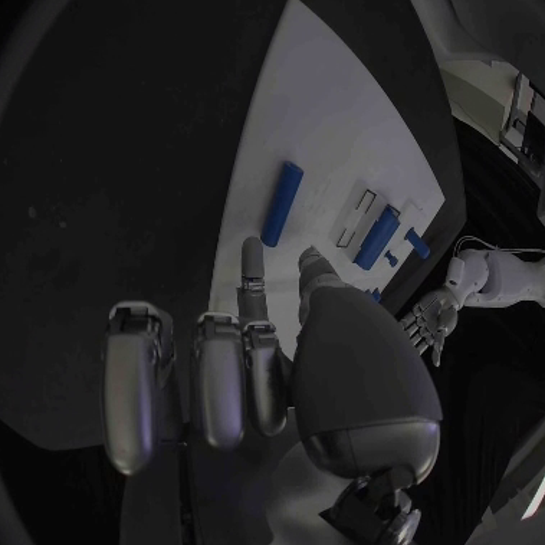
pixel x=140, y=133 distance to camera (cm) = 8
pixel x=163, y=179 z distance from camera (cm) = 10
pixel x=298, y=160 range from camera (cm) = 13
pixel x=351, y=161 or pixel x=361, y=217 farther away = pixel x=361, y=217
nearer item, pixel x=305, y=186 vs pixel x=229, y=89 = pixel x=229, y=89
